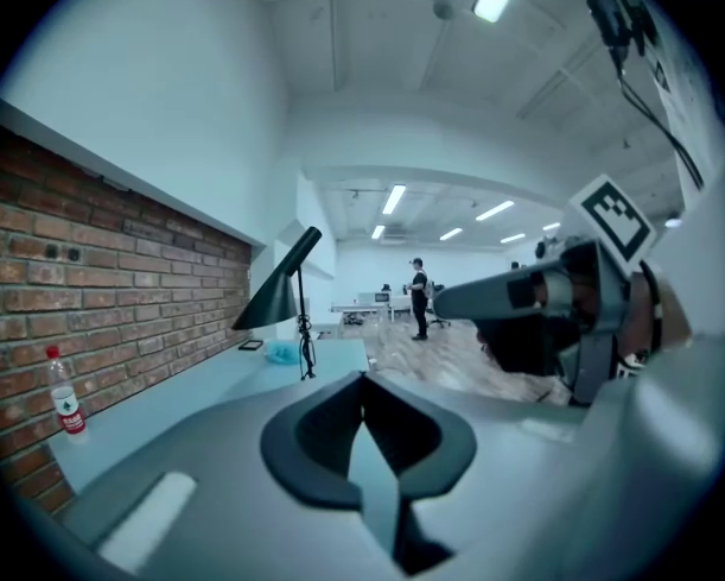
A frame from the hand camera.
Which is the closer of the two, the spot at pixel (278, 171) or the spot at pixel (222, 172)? spot at pixel (222, 172)
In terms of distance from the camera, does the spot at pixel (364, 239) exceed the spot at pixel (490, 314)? Yes.
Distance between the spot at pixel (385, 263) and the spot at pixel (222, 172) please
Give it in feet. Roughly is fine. 15
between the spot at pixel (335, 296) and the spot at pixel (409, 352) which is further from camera spot at pixel (335, 296)
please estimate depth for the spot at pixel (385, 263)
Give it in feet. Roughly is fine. 16
